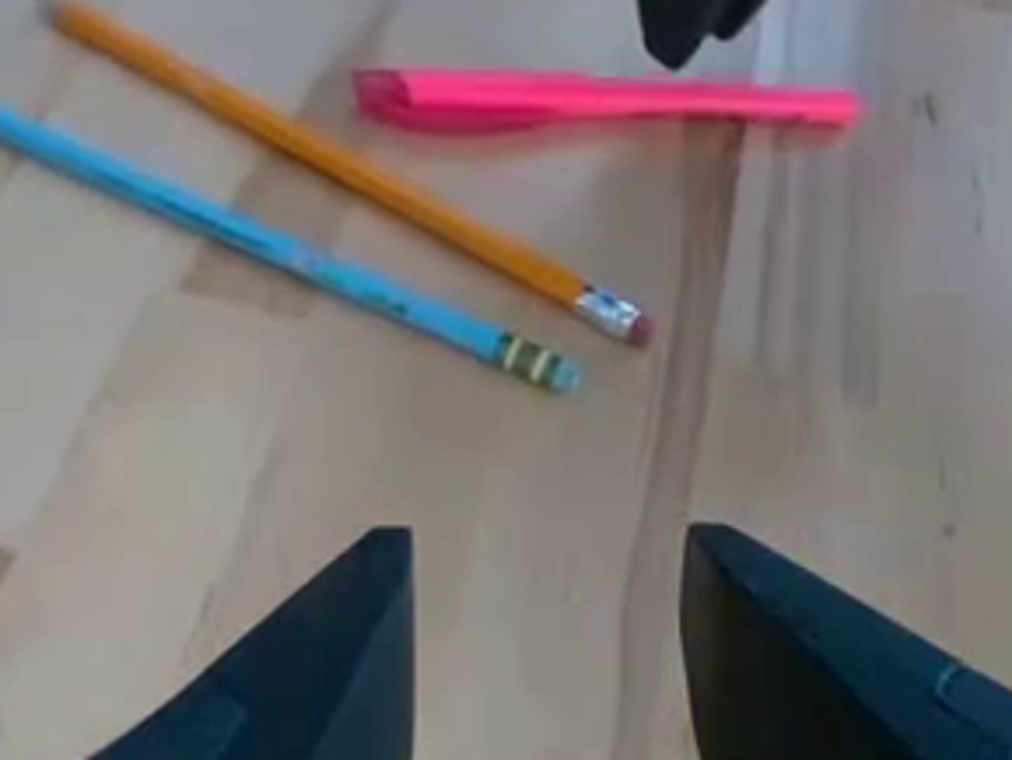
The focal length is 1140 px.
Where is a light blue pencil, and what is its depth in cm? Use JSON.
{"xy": [75, 159], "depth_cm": 28.0}
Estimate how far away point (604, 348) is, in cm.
26.7
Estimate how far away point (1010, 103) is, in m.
0.32
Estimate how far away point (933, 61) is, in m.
0.33
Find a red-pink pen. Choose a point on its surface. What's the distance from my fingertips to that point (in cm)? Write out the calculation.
Where the fingertips would meet: pixel (553, 569), depth ≈ 10.9 cm
Red-pink pen: pixel (439, 103), depth ≈ 29.2 cm
Forward = object depth − fingertip depth = 29.2 − 10.9 = 18.3 cm
Right of the fingertips ≈ -1.1 cm
Down from the fingertips ≈ -8.8 cm
Distance = √(forward² + right² + down²) = √(18.3² + (-1.1)² + (-8.8)²) = 20.3 cm
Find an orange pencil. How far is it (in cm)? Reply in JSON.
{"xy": [75, 19], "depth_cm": 30.6}
